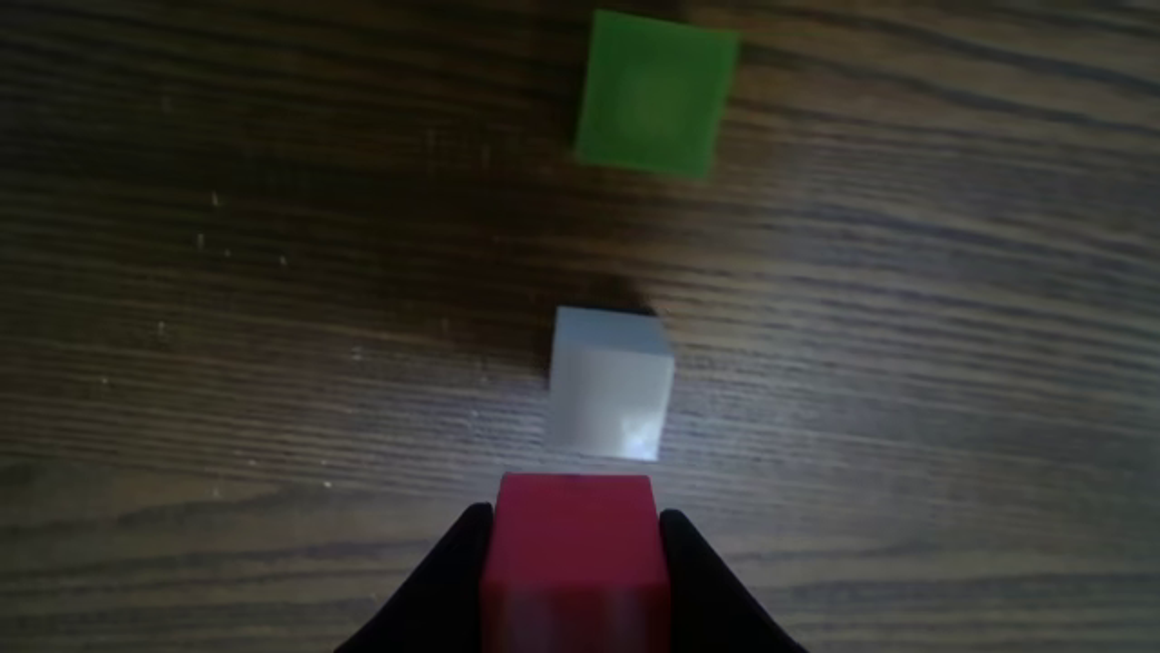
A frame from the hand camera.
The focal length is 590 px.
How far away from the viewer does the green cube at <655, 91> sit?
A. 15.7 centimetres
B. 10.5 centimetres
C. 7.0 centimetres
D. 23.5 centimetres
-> B
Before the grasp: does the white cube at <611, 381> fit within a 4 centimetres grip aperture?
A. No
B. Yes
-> B
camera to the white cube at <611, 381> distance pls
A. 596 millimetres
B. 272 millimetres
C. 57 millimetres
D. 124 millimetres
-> D
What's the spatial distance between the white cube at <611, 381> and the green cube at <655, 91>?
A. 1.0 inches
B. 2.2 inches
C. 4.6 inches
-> B
